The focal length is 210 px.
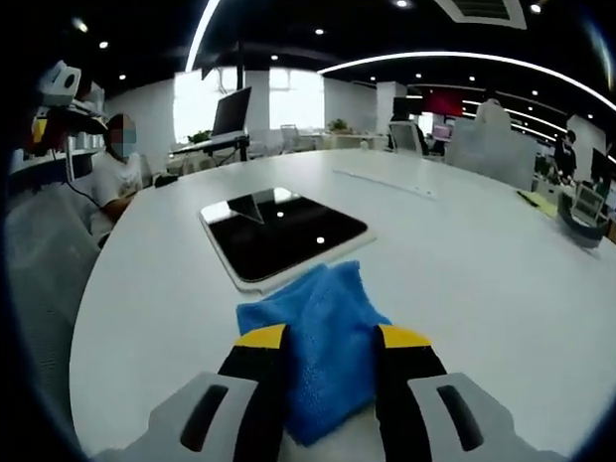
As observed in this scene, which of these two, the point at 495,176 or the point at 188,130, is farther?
the point at 188,130

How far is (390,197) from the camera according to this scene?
358 millimetres

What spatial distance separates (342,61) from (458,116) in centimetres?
340.6

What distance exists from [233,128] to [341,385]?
1014 millimetres

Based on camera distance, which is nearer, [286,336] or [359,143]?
[286,336]

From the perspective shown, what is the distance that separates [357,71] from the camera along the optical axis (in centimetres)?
441.6

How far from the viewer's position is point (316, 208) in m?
0.299

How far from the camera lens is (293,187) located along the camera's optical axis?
42.4cm

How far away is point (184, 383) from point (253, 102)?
5.274 metres

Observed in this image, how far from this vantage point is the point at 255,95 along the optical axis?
13.521 ft

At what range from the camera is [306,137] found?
422.3 centimetres

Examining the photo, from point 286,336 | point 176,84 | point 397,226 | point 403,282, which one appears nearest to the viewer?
point 286,336

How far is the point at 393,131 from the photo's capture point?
1.868 meters

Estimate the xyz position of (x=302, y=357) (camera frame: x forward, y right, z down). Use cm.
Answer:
(8.8, -0.4, 6.1)

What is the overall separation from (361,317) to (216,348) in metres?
0.096

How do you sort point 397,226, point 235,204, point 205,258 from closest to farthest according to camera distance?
point 205,258 < point 397,226 < point 235,204

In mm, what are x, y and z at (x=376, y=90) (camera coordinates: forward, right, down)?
(5673, 2196, -4769)

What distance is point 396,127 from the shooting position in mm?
1787

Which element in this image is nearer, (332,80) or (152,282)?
(152,282)

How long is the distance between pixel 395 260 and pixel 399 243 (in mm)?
35

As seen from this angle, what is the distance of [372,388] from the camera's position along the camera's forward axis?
77 millimetres

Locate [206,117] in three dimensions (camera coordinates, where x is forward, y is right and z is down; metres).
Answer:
(3.689, -2.248, -2.449)

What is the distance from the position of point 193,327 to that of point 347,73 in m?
6.512
